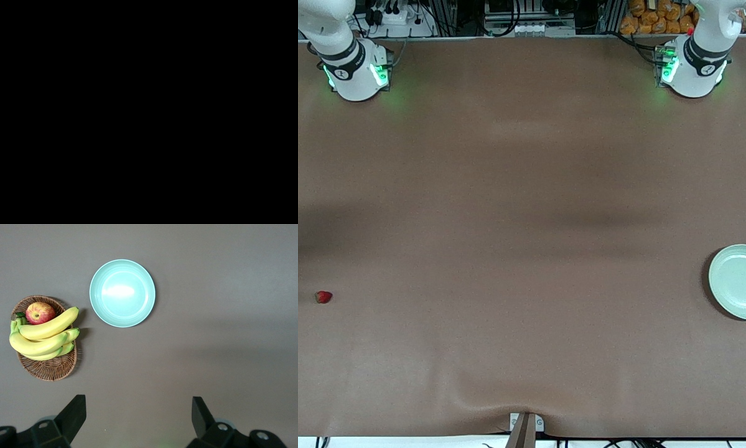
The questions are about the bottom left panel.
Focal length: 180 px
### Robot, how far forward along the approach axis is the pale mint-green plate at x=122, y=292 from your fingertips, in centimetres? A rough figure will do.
41 cm

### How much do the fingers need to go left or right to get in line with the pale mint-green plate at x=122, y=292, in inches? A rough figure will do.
3 in to the left

